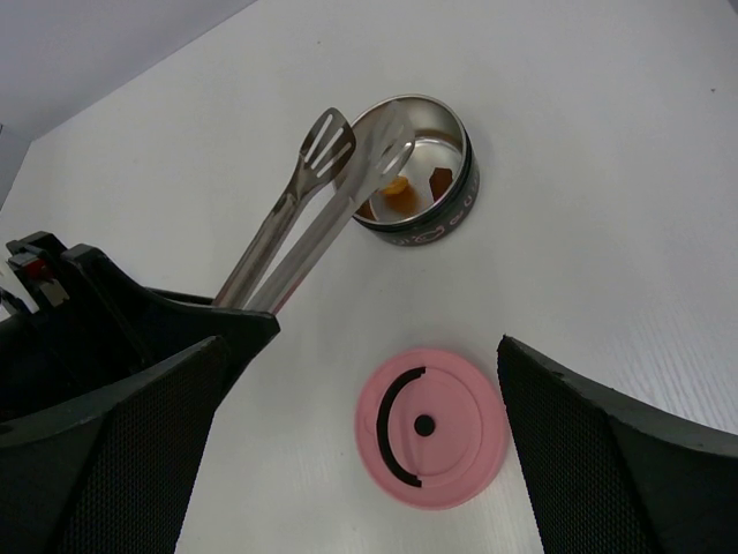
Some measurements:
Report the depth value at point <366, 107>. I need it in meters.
Looks like 0.48 m.
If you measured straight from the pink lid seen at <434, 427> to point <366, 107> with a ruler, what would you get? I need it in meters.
About 0.33 m.
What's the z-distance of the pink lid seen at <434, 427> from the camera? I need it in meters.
Somewhere near 0.35 m.
